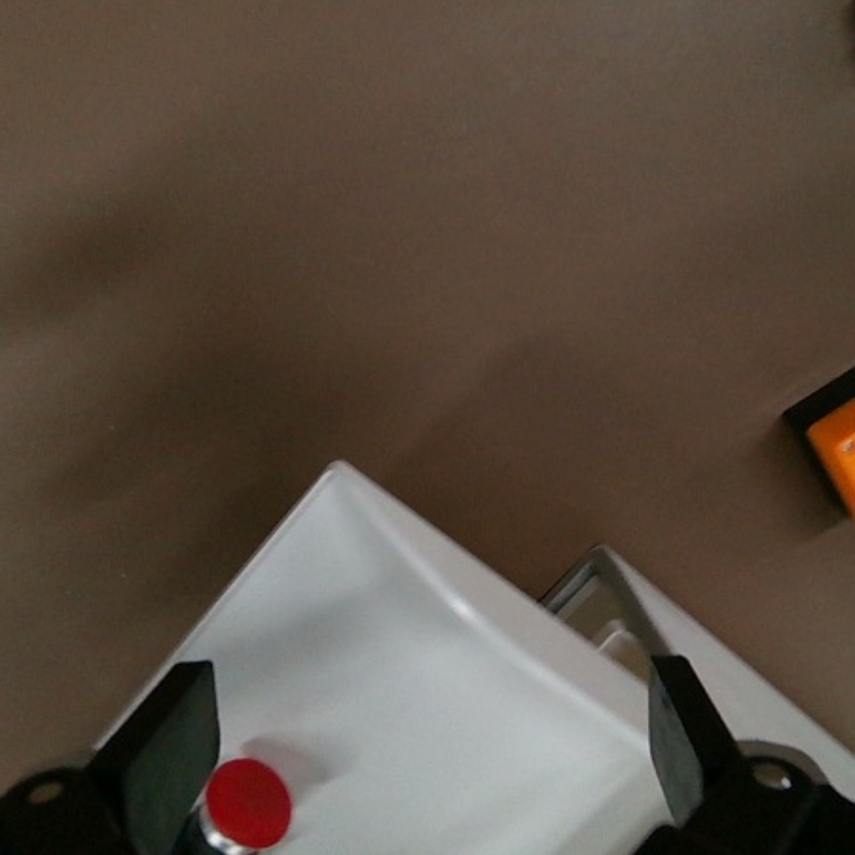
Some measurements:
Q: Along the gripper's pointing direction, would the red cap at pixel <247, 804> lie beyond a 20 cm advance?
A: No
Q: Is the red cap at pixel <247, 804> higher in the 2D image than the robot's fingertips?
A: No
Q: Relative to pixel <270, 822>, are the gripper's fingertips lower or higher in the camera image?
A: Higher
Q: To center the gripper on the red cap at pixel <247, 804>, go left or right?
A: left
